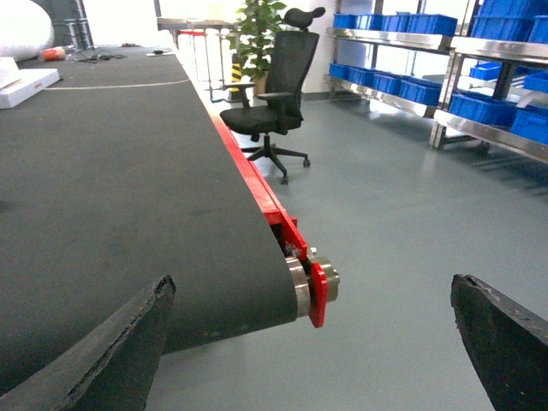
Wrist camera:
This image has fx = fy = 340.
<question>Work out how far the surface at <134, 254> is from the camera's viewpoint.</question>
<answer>46.7 cm</answer>
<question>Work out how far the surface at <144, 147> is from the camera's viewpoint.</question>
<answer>82.8 cm</answer>
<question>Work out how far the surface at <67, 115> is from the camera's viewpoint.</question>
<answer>105.4 cm</answer>
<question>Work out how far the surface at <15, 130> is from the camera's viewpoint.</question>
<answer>93.1 cm</answer>
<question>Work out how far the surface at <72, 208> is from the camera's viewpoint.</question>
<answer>57.1 cm</answer>
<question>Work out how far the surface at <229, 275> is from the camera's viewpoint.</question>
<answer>43.6 cm</answer>
